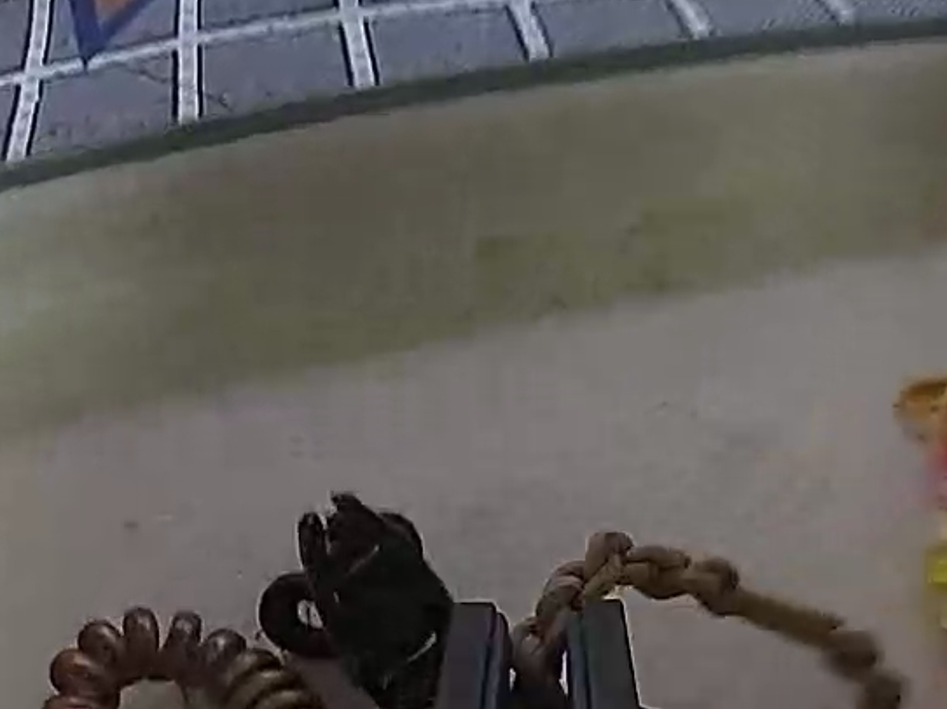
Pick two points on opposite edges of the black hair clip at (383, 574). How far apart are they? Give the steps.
Physical span ≈ 2.1 cm
Endpoints: (339, 664), (410, 521)
Span in pixels = sqrt((410 - 339)^2 + (664 - 521)^2) = 160 px
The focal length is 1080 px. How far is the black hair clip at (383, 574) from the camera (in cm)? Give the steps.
Distance from the camera = focal length * physical span / span in pixels = 1080 * 2.1 / 160 = 14.2 cm
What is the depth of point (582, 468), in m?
0.178
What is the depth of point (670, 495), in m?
0.175
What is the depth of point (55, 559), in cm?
16.3
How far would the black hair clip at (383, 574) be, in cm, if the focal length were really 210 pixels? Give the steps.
Distance from the camera = focal length * physical span / span in pixels = 210 * 2.1 / 160 = 2.8 cm
